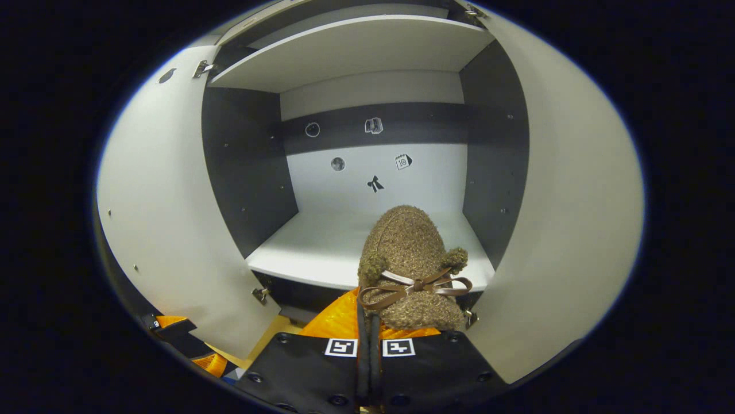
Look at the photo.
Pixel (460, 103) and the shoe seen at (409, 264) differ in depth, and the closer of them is the shoe seen at (409, 264).
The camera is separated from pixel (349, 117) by 0.408 m.
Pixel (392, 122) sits 0.397 m from the camera.
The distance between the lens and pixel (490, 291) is 0.219 m.
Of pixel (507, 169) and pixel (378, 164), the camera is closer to pixel (507, 169).
